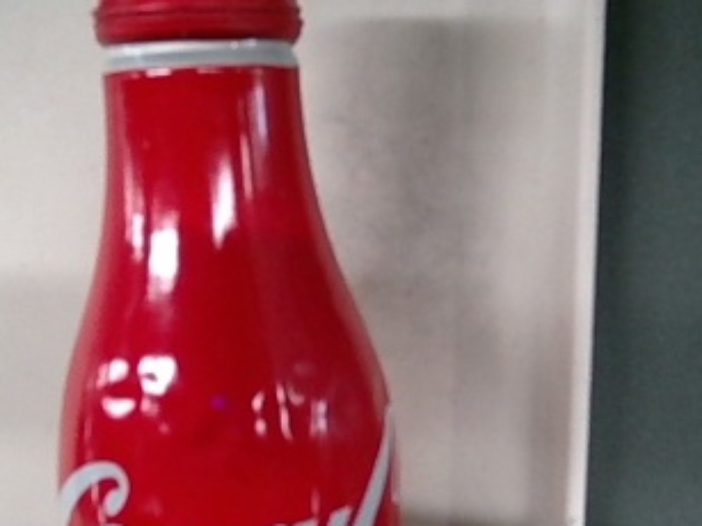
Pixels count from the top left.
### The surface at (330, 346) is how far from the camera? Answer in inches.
4.4 inches

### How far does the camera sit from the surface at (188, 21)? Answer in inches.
4.2 inches

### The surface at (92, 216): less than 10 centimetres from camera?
No

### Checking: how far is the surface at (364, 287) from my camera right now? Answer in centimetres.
18.6 centimetres

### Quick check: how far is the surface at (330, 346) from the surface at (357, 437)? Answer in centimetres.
1.2 centimetres

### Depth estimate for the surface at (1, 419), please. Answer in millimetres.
196 millimetres

